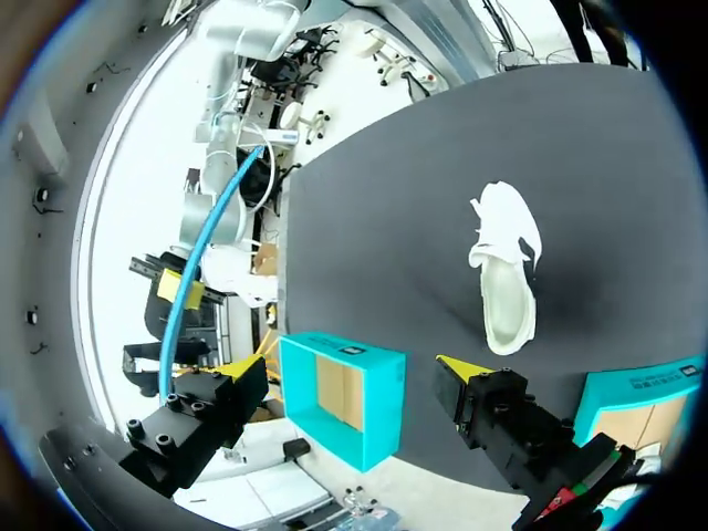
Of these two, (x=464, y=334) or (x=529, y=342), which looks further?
(x=464, y=334)

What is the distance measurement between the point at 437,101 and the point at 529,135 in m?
0.264

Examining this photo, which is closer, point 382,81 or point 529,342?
point 529,342

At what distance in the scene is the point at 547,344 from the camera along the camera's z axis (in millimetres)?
288

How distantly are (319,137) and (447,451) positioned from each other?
2.649m

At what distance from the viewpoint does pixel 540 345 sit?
29.7 cm

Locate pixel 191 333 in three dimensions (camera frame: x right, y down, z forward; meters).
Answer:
(-1.741, 0.678, 2.046)

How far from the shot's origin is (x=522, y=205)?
1.005ft

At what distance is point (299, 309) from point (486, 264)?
70.2cm

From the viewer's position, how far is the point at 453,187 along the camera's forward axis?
44.5 cm

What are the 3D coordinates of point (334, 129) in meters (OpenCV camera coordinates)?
(-0.177, -1.437, 2.066)

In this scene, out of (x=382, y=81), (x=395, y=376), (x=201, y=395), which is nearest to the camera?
(x=201, y=395)

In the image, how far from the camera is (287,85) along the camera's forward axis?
250.0 centimetres

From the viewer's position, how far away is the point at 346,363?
460 millimetres

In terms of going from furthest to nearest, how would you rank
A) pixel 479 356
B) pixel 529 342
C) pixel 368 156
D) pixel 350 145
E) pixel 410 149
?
pixel 350 145, pixel 368 156, pixel 410 149, pixel 479 356, pixel 529 342

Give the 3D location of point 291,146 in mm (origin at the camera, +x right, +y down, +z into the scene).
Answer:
(-801, -1649, 2709)

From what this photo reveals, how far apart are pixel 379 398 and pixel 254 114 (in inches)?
137.69

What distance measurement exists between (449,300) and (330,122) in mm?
2403

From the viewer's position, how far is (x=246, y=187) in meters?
1.943

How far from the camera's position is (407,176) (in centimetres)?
53.3

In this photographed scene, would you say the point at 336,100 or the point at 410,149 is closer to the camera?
the point at 410,149

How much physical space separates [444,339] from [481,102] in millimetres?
550

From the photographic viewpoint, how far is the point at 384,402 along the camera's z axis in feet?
1.480
